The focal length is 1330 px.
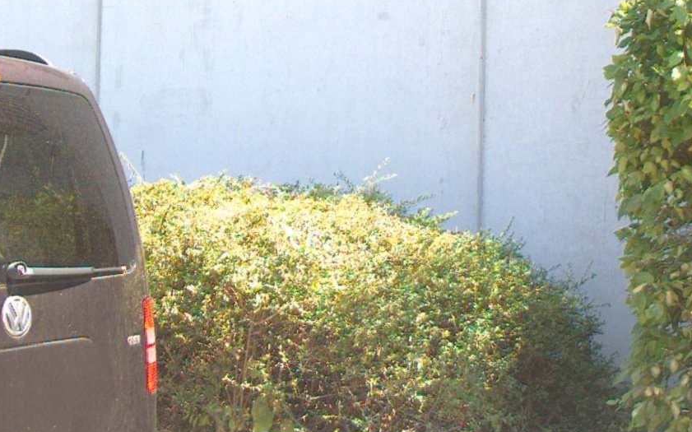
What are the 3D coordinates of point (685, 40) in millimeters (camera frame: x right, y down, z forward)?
(1154, -570, 4530)

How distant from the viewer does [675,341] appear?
465 centimetres

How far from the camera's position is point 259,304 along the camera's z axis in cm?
516

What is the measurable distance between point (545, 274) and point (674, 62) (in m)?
2.05

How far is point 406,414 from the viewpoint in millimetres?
4857

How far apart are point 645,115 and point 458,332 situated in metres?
1.06

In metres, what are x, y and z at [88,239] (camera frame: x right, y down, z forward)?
(-0.76, 0.07, 3.90)

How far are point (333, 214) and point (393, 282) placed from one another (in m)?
0.51

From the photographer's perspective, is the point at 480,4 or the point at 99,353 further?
the point at 480,4

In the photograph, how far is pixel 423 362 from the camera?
4.94 m

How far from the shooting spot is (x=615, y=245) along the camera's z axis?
23.2ft

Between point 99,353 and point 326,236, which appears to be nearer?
point 99,353

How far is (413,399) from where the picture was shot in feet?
16.2

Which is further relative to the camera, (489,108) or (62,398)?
(489,108)

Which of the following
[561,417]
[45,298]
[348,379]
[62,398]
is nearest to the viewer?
[45,298]

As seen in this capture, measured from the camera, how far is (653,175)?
460cm

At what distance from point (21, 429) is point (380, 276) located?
166cm

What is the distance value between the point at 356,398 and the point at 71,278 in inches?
68.7

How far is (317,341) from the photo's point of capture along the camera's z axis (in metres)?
5.14

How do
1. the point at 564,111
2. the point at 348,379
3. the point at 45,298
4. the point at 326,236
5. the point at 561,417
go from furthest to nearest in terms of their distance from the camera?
the point at 564,111 → the point at 561,417 → the point at 348,379 → the point at 326,236 → the point at 45,298

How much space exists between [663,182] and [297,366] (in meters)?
1.52

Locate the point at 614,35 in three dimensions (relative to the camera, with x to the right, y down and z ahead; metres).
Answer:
(1.42, -0.91, 7.04)

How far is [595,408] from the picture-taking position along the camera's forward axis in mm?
6083
